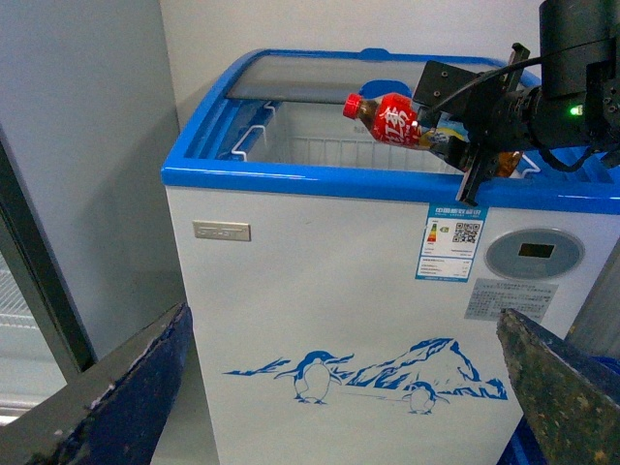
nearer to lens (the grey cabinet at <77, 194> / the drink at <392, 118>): The drink.
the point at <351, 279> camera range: 48 cm.
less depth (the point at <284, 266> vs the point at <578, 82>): The point at <578, 82>.
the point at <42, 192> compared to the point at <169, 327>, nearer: The point at <169, 327>.
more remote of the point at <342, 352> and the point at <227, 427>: The point at <227, 427>.
